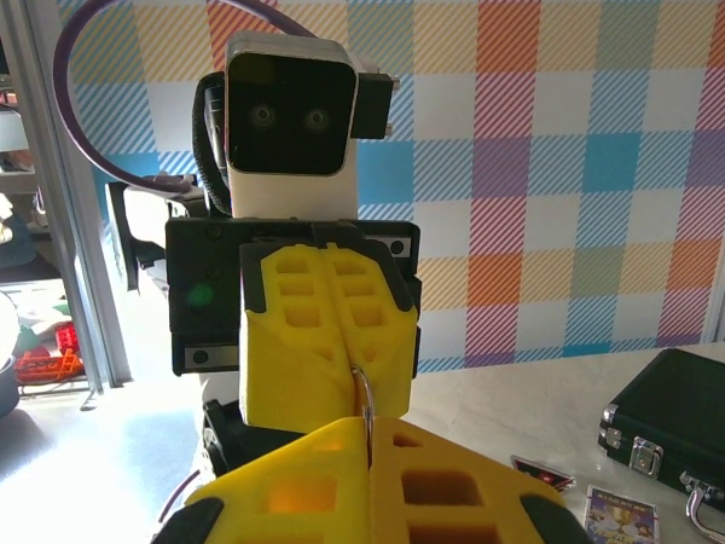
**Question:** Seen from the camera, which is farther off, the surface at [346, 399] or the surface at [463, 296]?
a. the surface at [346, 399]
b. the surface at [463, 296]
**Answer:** b

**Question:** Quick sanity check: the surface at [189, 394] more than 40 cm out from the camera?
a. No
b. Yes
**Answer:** b

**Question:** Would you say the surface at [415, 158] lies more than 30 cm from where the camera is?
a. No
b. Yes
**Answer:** b

